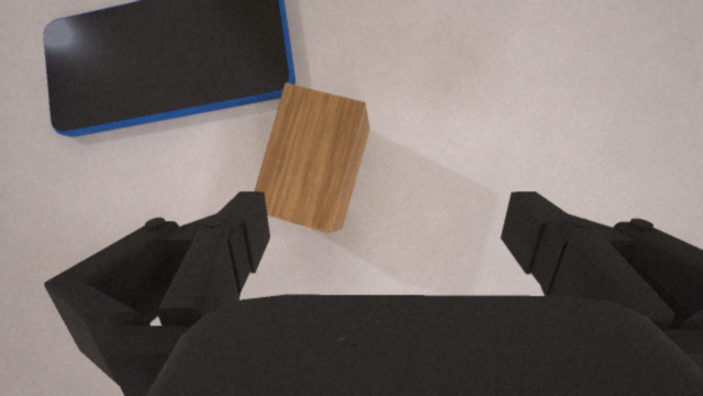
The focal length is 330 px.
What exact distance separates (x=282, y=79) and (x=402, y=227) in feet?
0.365

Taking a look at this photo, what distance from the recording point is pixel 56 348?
208 millimetres

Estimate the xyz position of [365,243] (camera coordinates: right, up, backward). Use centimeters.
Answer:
(0.8, -2.7, -19.1)

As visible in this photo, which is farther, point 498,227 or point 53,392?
point 53,392

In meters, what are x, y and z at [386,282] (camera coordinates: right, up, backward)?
(0.020, -0.049, -0.189)

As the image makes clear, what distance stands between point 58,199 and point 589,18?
0.342 m

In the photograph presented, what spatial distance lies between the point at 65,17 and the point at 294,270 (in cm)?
22.9

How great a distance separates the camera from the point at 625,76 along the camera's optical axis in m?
0.181

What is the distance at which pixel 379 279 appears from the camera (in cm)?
18.9

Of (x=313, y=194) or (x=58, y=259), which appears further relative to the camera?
(x=58, y=259)

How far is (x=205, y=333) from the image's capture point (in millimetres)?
44

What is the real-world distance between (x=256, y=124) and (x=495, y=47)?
149 mm

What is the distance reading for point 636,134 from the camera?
0.179 meters

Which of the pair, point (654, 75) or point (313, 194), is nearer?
point (313, 194)

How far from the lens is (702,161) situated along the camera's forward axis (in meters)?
0.175

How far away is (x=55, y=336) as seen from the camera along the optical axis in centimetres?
20.8

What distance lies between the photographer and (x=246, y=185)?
20.1cm

